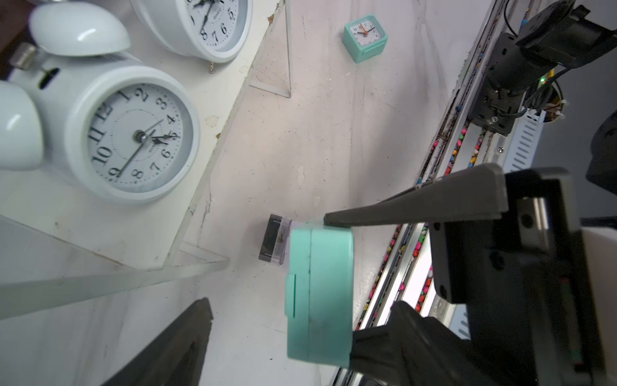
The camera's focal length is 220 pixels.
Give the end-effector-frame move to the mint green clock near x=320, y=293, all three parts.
right: 0.7 centimeters, up: 0.4 centimeters and forward: 0.7 centimeters

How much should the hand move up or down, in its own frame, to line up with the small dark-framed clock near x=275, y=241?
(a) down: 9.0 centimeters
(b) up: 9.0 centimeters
a

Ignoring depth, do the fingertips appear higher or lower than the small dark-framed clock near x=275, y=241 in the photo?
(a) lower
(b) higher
a

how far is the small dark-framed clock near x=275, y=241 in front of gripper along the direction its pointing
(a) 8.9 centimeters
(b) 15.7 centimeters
b

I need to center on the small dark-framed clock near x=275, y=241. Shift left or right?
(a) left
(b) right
a

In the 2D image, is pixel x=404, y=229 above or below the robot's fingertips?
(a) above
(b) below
a

